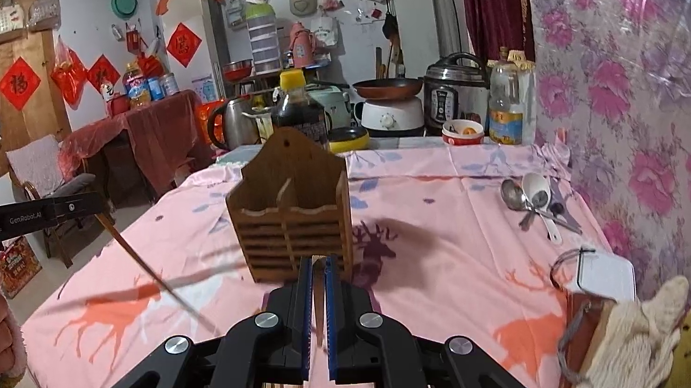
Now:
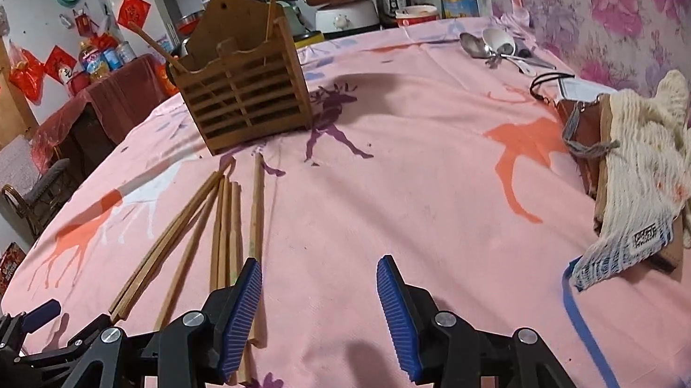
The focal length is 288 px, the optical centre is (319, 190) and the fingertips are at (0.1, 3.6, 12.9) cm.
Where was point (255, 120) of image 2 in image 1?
[300, 266]
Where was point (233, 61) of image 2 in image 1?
[290, 217]
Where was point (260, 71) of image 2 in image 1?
[315, 231]
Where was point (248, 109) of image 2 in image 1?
[296, 257]
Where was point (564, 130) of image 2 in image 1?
[562, 336]
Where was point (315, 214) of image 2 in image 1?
out of view
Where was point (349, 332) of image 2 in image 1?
out of view
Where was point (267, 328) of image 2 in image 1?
out of view
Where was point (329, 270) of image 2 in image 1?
out of view
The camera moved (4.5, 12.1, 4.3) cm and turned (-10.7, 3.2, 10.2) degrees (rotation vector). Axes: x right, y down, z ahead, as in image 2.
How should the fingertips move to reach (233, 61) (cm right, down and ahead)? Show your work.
Match in image 1: (290, 217)
Lens distortion: too large to triangulate
Estimated depth ≈ 29.2 cm
Right of the camera ≈ -9.7 cm
Down from the camera ≈ -14.5 cm
From the fingertips = (right, down, depth) - fingertips = (-9.7, -14.5, 29.2) - (0.1, 3.6, 12.9) = (-9.8, -18.1, 16.3) cm
Between the fingers? no
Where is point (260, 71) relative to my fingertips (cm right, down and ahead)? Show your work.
Match in image 1: (315, 231)
Lens distortion: too large to triangulate
Estimated depth ≈ 30.0 cm
Right of the camera ≈ -6.7 cm
Down from the camera ≈ -13.4 cm
From the fingertips = (right, down, depth) - fingertips = (-6.7, -13.4, 30.0) - (0.1, 3.6, 12.9) = (-6.8, -17.0, 17.1) cm
Between the fingers? no
